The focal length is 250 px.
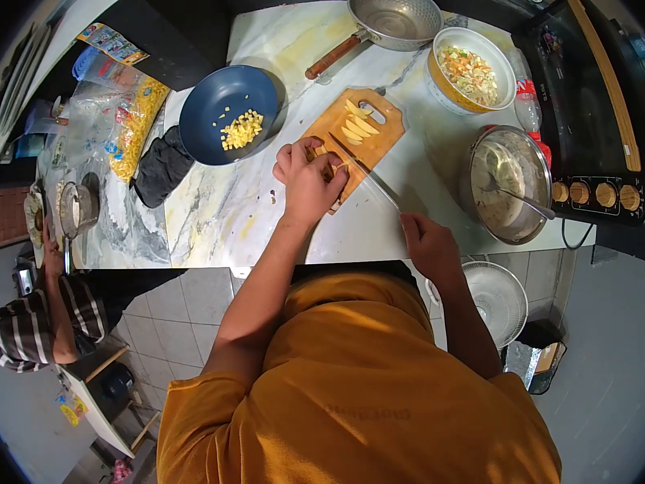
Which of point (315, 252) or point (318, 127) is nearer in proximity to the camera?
point (318, 127)

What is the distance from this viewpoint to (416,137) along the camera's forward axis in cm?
41.0

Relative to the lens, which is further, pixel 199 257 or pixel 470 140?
pixel 199 257

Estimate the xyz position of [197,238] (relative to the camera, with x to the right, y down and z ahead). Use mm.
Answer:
(-259, -9, 467)

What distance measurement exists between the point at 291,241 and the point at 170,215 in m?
0.307

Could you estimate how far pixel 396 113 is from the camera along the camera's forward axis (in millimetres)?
392

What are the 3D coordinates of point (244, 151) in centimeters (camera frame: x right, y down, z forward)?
(-14.4, -16.7, 42.1)

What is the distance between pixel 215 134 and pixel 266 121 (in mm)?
109

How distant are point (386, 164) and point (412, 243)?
0.518ft

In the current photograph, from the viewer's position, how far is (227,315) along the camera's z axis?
34.5 centimetres

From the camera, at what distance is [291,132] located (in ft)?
1.383

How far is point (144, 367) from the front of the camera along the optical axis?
1.686 m

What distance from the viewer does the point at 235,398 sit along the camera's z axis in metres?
0.225

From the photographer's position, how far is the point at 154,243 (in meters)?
0.475

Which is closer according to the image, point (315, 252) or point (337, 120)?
point (337, 120)

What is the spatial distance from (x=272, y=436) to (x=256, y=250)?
347mm

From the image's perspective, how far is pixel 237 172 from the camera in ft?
1.445

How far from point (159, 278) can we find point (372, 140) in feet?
4.191

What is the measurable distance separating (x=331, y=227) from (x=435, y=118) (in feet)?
0.973

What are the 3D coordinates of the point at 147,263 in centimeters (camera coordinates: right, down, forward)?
(-42.1, 4.9, 48.6)

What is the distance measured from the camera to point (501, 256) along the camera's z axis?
1.304 m
